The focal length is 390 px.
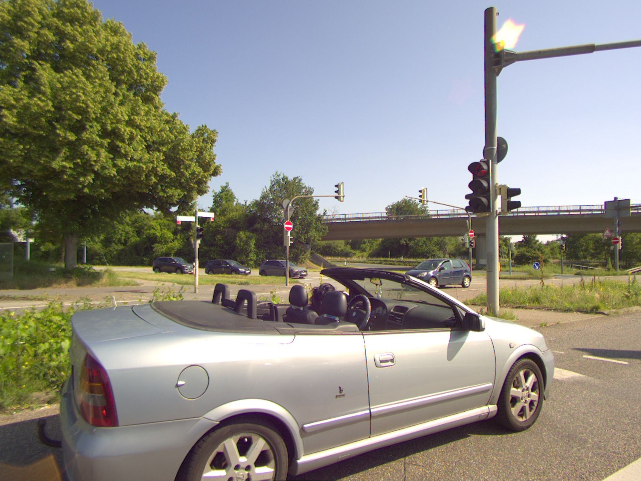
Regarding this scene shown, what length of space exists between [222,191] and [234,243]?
9390 millimetres

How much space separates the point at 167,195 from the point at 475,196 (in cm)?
1502

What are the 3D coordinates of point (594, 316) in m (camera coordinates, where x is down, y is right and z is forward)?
(1.63, 6.09, 9.13)

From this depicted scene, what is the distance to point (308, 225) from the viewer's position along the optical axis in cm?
4850

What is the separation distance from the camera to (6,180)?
16.5 m

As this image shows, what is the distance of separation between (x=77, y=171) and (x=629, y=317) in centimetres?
1878

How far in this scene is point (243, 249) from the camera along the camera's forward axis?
48.5m

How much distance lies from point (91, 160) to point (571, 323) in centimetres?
1702

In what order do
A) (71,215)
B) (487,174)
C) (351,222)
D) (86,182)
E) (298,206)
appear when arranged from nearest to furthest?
(487,174), (86,182), (71,215), (298,206), (351,222)

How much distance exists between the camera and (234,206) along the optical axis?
167 feet

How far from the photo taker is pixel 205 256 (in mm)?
49223

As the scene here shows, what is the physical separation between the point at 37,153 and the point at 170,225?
39.2 meters

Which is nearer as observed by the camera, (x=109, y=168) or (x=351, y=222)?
(x=109, y=168)

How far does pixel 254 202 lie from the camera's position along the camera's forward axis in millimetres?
51817

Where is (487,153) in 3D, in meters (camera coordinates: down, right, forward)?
(-1.86, 3.72, 9.04)

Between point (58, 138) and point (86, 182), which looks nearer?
point (58, 138)

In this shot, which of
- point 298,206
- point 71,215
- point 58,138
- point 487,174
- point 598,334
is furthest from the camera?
point 298,206

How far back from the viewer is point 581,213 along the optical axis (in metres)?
51.8

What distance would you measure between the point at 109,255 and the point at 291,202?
28.6 meters

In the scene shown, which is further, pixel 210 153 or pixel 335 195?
pixel 335 195

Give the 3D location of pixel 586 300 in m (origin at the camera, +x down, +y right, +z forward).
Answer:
(1.43, 6.61, 10.22)

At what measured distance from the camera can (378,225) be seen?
58163 millimetres

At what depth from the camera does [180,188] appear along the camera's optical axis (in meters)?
19.9
